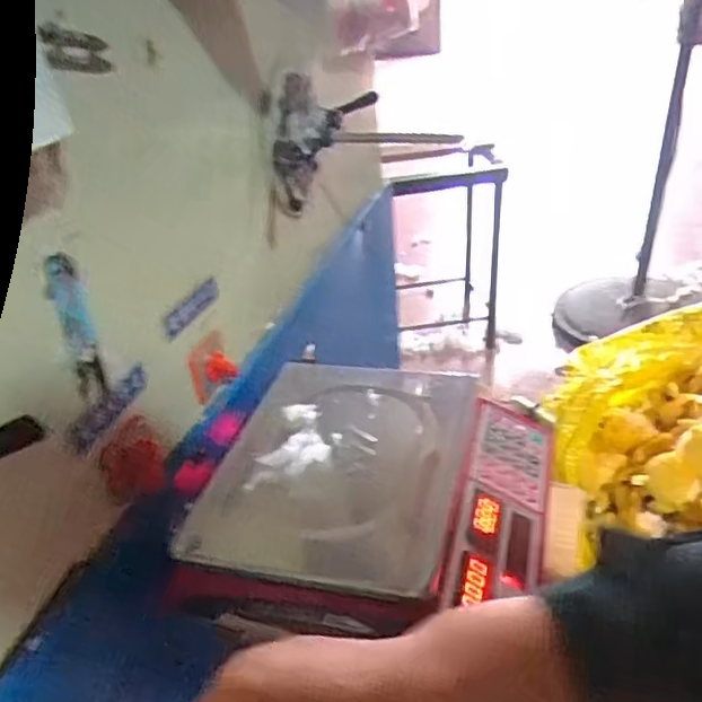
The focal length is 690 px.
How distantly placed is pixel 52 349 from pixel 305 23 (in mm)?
376

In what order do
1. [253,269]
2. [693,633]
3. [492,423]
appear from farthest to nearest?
[253,269] > [492,423] > [693,633]

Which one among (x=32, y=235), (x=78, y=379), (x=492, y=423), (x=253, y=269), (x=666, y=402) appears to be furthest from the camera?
(x=666, y=402)

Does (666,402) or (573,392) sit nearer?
(573,392)

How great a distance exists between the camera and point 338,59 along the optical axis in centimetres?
96.9

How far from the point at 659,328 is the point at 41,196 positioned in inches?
48.10

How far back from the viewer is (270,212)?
831 millimetres

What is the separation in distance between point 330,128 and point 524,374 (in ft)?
3.525

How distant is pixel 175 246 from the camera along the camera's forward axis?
79.5 centimetres

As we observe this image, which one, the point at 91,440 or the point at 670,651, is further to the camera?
the point at 91,440

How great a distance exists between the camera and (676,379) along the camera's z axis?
1.281 metres

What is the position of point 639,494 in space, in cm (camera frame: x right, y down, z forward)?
(44.0, 22.0, 104.7)

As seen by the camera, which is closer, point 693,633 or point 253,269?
point 693,633

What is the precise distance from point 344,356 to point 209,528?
3.380 feet

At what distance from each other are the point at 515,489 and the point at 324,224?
0.565 metres

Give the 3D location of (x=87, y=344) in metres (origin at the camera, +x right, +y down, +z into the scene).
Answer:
(-0.197, -0.005, 0.512)

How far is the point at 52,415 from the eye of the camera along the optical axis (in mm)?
529

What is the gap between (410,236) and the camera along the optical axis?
2.248 metres

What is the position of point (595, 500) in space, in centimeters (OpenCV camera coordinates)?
(40.2, 24.6, 112.9)

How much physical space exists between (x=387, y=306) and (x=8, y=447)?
1283 millimetres

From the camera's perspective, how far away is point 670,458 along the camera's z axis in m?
1.042

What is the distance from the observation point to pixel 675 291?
1871 millimetres

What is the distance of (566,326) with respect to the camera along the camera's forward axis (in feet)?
5.767
